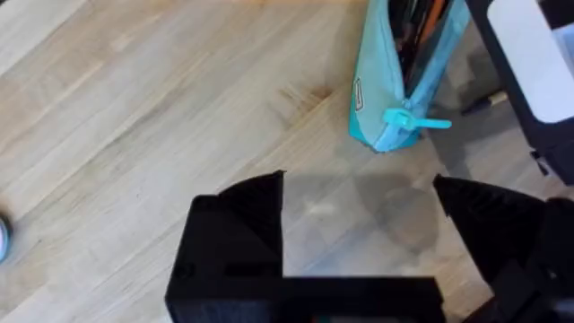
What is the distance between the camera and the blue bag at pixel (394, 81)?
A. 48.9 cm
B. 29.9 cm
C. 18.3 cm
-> B. 29.9 cm
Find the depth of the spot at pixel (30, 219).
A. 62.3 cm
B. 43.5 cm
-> B. 43.5 cm
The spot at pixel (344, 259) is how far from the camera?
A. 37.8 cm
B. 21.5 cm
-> A. 37.8 cm
